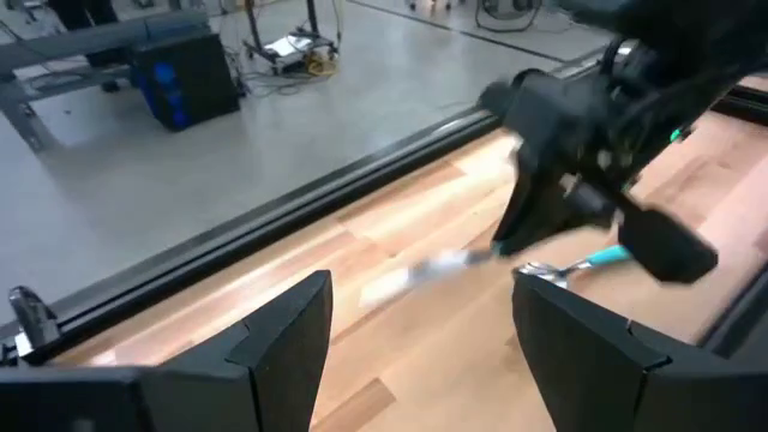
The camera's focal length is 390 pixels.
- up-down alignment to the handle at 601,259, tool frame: Down 10.6 centimeters
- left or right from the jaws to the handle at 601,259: Right
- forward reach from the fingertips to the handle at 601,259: 23.7 centimeters
